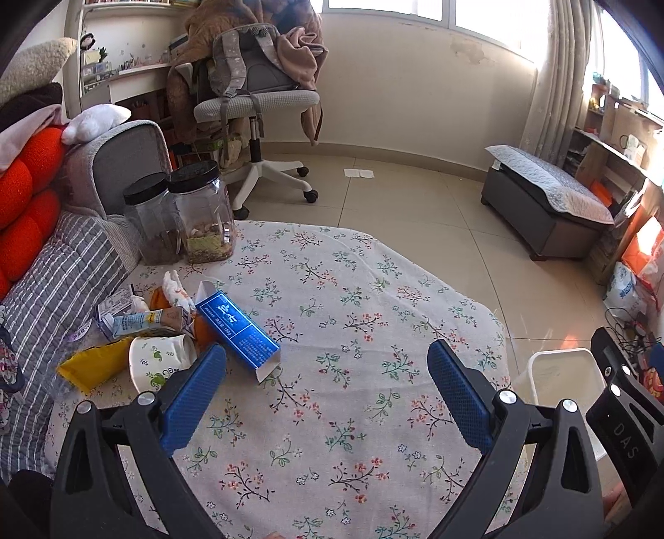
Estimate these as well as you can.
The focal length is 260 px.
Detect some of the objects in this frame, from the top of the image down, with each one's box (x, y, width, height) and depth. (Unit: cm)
- office chair: [176, 61, 144, 159], 66.6 cm
- clear jar with black lid: [168, 160, 67, 104], 38.9 cm
- clear jar with black lid: [123, 172, 58, 93], 34.5 cm
- blue box: [196, 281, 84, 102], 24.3 cm
- white paper cup: [129, 335, 67, 57], 23.2 cm

